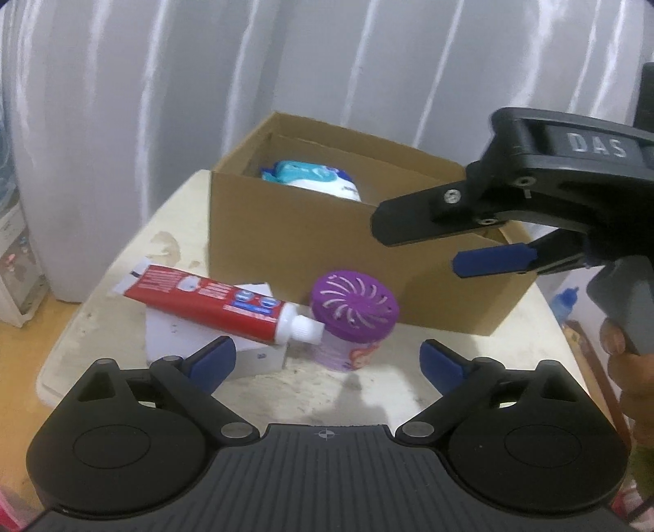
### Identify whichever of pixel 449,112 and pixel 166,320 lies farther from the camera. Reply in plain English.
Between pixel 449,112 and pixel 166,320, the one lying at greater depth is pixel 449,112.

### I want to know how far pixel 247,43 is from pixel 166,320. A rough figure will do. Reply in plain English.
The distance from pixel 247,43 to pixel 166,320 is 574 mm.

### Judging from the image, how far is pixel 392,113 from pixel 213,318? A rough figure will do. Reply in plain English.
The distance separating pixel 392,113 and pixel 213,318 is roughly 548 mm.

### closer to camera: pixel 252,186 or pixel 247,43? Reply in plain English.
Between pixel 252,186 and pixel 247,43, the one more in the foreground is pixel 252,186.

